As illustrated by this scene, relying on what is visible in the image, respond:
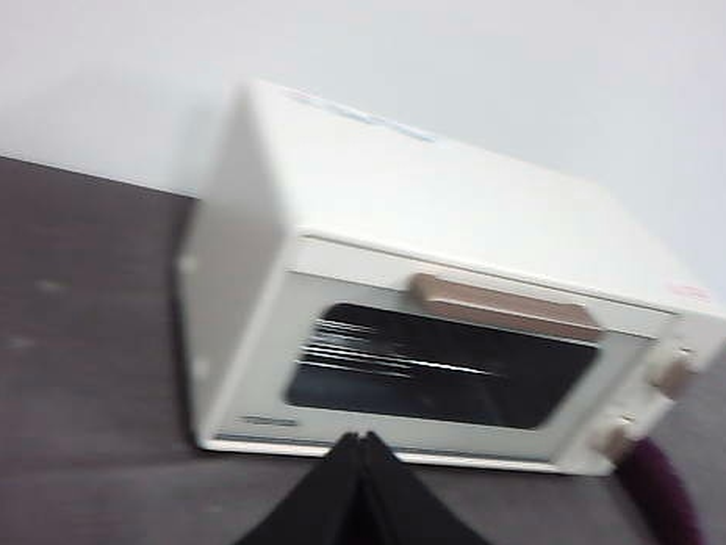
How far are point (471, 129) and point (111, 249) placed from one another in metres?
0.420

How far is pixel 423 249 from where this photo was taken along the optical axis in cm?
40.5

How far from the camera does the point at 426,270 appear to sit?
410 mm

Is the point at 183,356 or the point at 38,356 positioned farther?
the point at 183,356

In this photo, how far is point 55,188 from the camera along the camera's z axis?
0.694 metres

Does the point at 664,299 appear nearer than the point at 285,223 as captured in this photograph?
No

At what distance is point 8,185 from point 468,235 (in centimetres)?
45.5

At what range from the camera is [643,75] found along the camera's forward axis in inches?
33.35

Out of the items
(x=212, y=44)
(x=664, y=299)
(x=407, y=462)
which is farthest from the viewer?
(x=212, y=44)

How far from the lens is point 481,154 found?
607mm

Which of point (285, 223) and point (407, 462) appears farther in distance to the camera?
point (407, 462)

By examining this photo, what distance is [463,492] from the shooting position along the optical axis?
55.9 centimetres

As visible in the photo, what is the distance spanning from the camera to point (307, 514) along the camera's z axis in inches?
3.75

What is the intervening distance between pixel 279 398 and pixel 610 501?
1.138 ft

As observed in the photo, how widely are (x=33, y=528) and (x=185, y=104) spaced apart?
1.440 ft

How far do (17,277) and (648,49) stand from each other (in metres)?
0.701

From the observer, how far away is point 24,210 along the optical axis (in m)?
0.645

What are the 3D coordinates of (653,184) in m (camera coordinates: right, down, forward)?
(0.385, -0.117, 0.957)

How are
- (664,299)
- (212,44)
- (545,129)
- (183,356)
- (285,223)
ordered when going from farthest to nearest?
(545,129) > (212,44) > (183,356) > (664,299) > (285,223)

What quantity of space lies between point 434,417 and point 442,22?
0.429 meters

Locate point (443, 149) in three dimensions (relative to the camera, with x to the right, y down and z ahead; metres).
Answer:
(0.064, -0.098, 0.575)

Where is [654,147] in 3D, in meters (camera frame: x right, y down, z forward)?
(0.370, -0.157, 0.918)

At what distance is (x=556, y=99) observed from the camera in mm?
833
